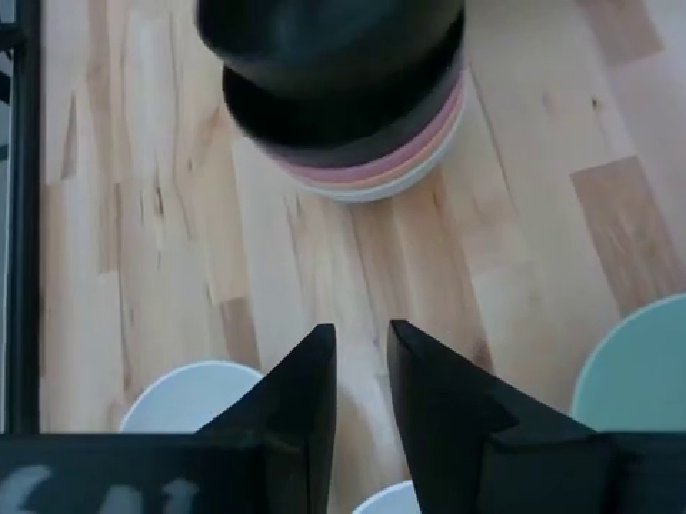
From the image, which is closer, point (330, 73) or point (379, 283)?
point (330, 73)

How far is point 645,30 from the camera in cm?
36.3

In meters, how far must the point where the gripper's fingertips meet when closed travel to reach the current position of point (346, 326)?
0.255

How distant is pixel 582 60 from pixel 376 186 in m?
0.211

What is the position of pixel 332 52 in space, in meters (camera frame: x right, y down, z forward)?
(-0.005, -0.095, 0.216)

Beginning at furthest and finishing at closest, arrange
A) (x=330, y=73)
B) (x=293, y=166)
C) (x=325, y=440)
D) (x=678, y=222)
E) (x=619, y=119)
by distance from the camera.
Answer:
1. (x=619, y=119)
2. (x=678, y=222)
3. (x=293, y=166)
4. (x=330, y=73)
5. (x=325, y=440)

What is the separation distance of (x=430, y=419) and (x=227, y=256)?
347 millimetres

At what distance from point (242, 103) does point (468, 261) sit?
0.647 ft

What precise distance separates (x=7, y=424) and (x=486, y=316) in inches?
16.72

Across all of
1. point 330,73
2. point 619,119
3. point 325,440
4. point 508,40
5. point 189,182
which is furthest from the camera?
point 189,182

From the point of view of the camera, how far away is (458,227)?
36.0 centimetres

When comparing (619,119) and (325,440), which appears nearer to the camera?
(325,440)

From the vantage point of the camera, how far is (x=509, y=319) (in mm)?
336

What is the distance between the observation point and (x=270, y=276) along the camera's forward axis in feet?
1.274

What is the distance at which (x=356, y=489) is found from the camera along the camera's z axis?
13.06 inches

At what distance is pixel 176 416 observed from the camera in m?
0.324

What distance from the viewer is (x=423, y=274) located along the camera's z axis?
35.8 cm

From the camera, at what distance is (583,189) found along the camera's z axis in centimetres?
34.5

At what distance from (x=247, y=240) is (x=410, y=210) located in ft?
0.465

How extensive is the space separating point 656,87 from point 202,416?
1.350 ft

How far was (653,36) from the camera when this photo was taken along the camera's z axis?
0.360 metres

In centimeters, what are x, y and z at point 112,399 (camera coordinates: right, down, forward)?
(-20.5, 12.6, 39.6)

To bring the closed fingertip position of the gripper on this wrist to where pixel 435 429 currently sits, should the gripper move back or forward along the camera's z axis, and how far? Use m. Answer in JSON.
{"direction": "back", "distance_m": 0.034}

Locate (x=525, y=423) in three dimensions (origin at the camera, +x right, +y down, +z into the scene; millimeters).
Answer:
(24, 22, 62)

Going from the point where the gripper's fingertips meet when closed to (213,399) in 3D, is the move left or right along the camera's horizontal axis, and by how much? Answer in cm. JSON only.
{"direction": "left", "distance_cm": 9.7}

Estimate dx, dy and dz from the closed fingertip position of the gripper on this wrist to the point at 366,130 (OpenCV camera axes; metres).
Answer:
(0.009, -0.088, 0.142)
